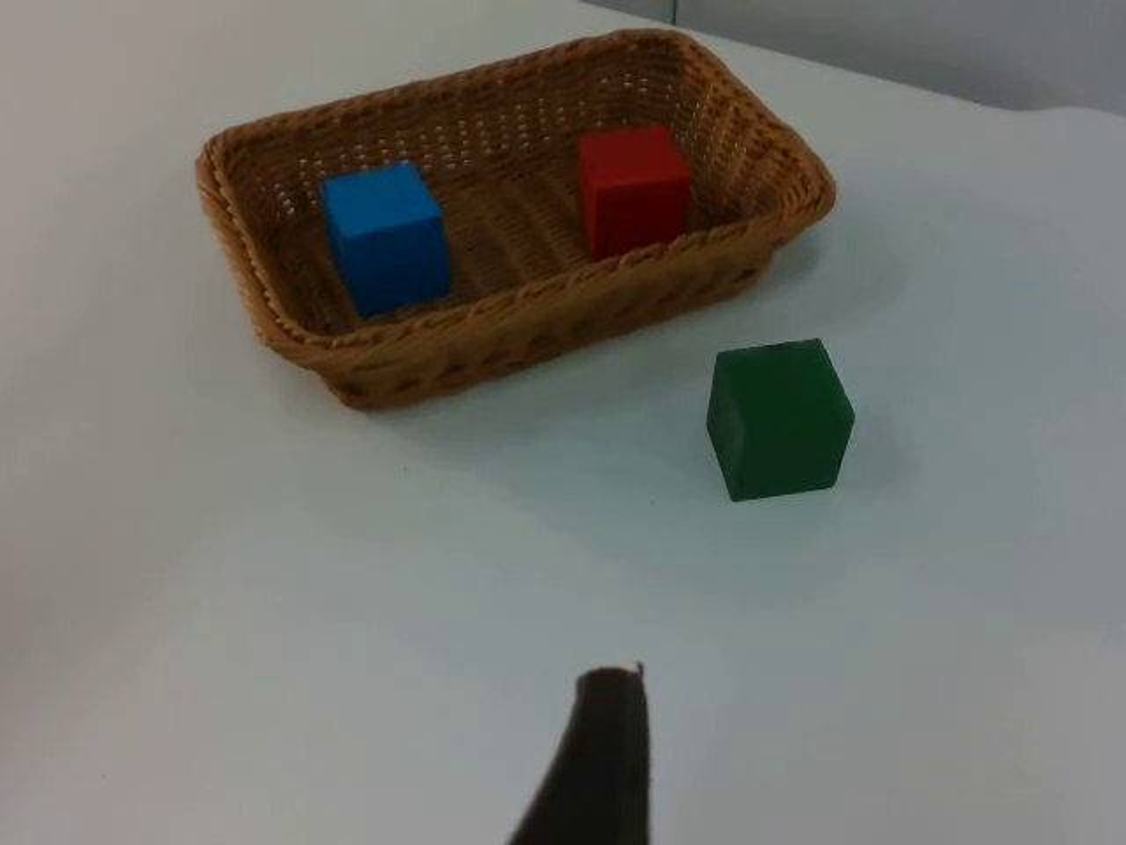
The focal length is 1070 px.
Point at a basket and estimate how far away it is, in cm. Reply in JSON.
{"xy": [489, 132], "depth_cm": 60.9}
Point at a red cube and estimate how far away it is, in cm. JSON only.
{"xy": [630, 168], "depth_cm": 54.2}
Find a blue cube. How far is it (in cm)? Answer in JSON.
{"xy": [384, 215], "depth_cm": 51.8}
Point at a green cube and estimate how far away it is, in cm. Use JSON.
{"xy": [780, 409], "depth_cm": 45.4}
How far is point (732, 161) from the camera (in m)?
0.590
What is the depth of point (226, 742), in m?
0.412
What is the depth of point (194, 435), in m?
0.512
